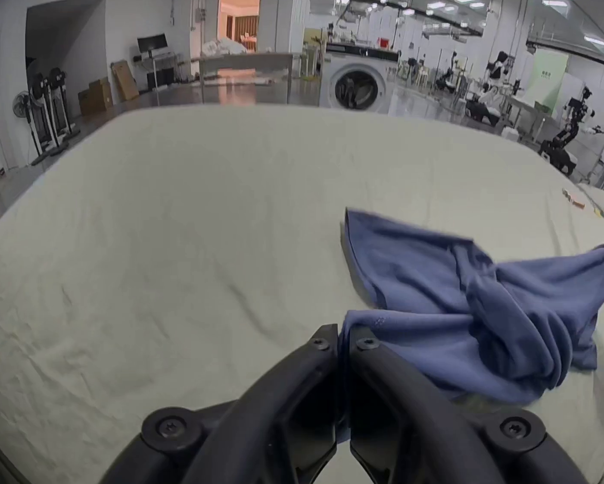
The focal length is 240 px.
From the camera, how far is the spot at pixel (499, 353)? Measure in inches. Digits only.
5.5
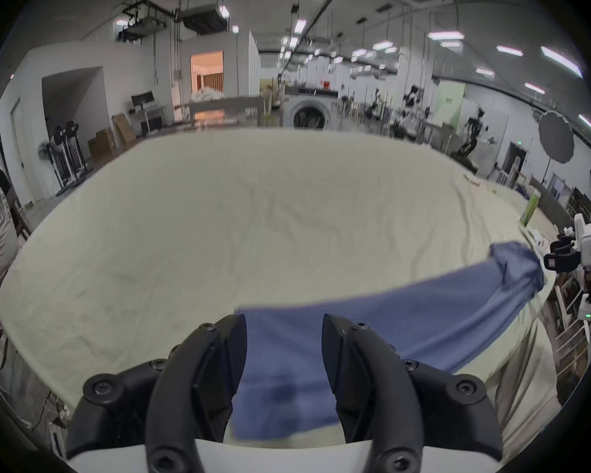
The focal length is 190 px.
From the camera, how far is the spot at pixel (222, 311)? Measure in inches. Digits only.
7.9
